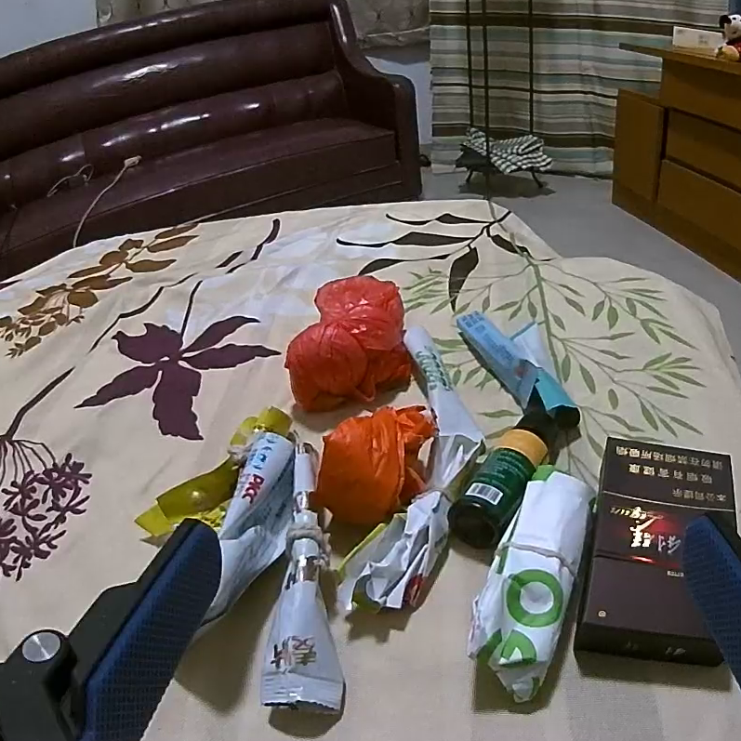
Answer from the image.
The horizontal direction the red plastic bag at x=345, y=356 must move in the image to reach the dark rectangular cardboard box at x=639, y=608 is right.
The way the dark rectangular cardboard box at x=639, y=608 must go, vertically in the frame, to land at the red plastic bag at x=345, y=356 is up.
the dark rectangular cardboard box at x=639, y=608 is the destination; in depth from the camera, the red plastic bag at x=345, y=356 goes closer
